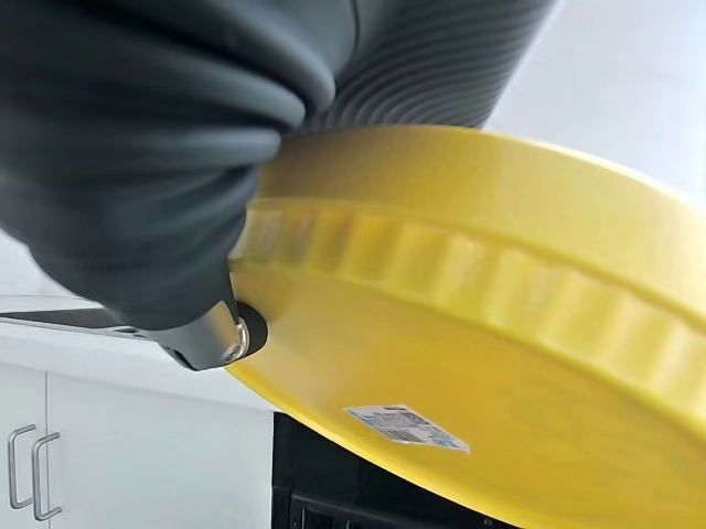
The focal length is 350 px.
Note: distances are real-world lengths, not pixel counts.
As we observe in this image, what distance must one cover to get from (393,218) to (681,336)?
58 mm

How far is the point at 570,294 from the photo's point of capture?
0.215 feet

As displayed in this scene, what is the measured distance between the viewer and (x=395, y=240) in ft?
0.237

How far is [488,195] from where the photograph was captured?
0.068m

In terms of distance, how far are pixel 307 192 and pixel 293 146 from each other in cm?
1.5

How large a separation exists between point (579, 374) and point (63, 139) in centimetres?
9.5

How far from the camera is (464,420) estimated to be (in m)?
0.122

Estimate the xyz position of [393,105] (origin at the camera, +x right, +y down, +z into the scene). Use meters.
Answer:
(0.014, -0.044, 0.085)

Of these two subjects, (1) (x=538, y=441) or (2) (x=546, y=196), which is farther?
(1) (x=538, y=441)

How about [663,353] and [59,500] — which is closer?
[663,353]

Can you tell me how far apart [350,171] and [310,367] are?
8.8 cm

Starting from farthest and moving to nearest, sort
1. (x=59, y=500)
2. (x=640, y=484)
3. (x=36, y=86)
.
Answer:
(x=59, y=500), (x=640, y=484), (x=36, y=86)

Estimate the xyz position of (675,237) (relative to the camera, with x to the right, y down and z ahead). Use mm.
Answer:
(65, -9, 65)

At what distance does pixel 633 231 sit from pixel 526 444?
0.275ft

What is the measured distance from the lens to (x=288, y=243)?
0.083 meters

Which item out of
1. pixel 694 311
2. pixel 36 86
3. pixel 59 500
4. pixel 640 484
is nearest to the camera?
pixel 36 86

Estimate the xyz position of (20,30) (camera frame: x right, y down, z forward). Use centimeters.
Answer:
(-3.5, -2.8, 3.7)

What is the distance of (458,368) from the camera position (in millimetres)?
90

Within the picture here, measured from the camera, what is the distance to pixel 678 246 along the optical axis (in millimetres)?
65

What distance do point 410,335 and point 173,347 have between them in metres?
0.062

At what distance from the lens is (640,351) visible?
0.065 metres

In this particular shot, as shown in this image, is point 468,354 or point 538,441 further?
point 538,441

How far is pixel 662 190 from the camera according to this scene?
0.067m
